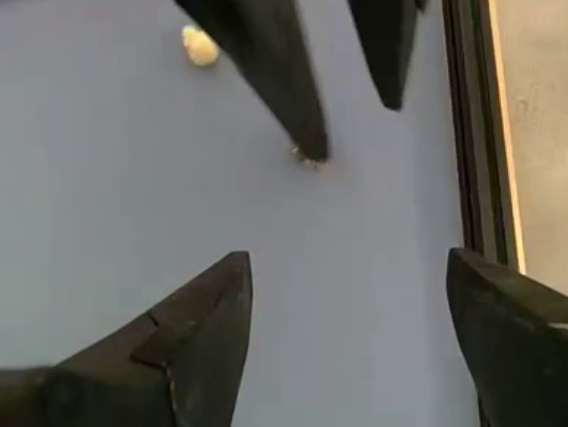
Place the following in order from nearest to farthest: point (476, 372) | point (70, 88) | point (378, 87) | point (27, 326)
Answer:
point (476, 372)
point (378, 87)
point (27, 326)
point (70, 88)

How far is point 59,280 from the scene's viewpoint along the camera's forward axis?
0.23 m

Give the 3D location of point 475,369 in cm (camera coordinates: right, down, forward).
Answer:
(3.7, 3.0, 9.3)

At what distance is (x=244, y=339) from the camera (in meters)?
0.10

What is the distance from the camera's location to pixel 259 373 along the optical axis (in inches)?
9.22

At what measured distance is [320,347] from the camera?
0.789 feet

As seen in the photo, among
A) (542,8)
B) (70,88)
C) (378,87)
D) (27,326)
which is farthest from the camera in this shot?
(542,8)

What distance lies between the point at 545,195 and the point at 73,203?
1.20 metres

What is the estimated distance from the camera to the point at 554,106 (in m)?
1.21

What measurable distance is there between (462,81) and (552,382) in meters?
0.23

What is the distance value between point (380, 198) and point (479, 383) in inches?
6.78

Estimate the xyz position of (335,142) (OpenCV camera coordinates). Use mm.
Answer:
(28, -39, 260)

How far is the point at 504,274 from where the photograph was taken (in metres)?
0.09

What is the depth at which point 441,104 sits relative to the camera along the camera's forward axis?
0.27 metres

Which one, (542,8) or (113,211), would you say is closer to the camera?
(113,211)

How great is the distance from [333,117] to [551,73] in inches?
48.34

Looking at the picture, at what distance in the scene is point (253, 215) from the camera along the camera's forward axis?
24.7cm

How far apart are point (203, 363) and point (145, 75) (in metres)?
0.21

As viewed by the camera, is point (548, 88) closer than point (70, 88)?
No

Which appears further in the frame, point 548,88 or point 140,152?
point 548,88

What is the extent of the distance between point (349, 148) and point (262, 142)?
48 mm

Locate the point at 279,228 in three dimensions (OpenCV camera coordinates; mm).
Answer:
(-2, 8, 248)

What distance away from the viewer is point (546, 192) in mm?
1167
